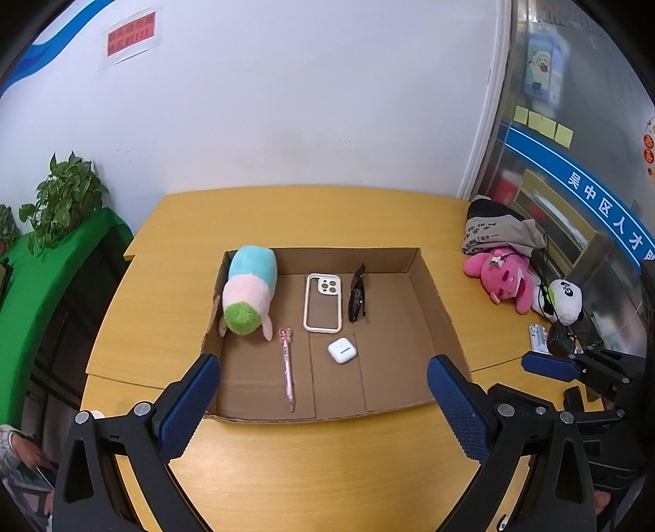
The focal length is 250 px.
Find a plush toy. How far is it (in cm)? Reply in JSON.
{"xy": [249, 290], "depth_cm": 42.1}
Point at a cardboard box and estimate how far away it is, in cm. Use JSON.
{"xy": [405, 325], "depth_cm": 51.3}
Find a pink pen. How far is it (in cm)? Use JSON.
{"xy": [285, 333], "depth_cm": 47.5}
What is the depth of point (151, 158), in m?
0.740
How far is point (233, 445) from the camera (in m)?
0.327
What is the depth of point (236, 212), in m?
0.783
